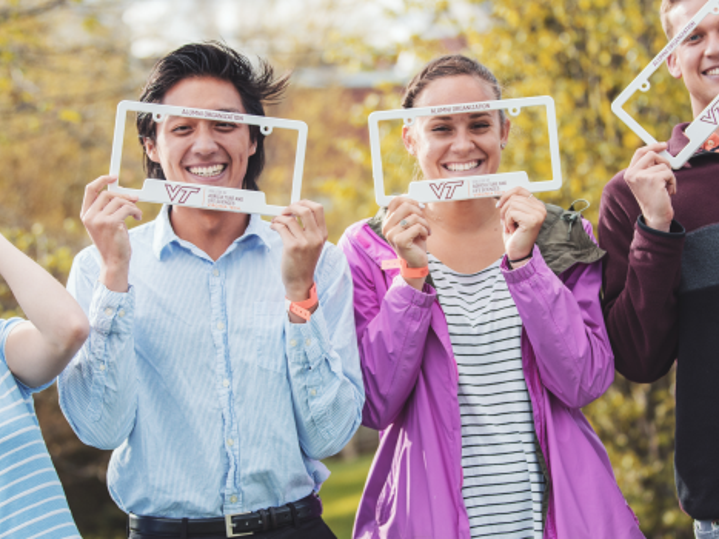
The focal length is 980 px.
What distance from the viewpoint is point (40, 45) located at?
903 cm

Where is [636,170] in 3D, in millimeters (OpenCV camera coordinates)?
(882, -316, 3103)

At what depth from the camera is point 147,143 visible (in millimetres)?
3472

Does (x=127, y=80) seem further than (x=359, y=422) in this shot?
Yes

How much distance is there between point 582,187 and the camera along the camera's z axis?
20.2 feet

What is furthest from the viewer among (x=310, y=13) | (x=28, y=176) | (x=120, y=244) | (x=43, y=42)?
(x=310, y=13)

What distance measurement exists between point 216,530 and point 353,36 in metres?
5.81

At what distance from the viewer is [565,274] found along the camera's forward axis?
11.1 feet

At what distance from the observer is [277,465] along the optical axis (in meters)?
3.02

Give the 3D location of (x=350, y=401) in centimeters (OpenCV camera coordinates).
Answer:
(-3, 41, 304)

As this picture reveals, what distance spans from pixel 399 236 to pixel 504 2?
3.84 metres

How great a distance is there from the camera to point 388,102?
6915 mm

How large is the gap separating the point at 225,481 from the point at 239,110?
1.24 meters

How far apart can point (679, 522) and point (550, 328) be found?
363 centimetres

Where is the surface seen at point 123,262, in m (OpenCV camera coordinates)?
(-0.71, -0.02, 3.00)

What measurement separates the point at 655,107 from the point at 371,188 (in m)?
2.42

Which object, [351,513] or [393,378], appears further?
[351,513]

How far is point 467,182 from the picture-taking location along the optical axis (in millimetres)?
3282

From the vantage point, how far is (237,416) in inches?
119

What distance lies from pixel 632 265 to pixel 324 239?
994 millimetres

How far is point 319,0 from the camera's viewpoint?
16.3 m

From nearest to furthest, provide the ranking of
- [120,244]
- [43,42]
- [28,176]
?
[120,244]
[43,42]
[28,176]

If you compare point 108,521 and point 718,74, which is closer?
point 718,74
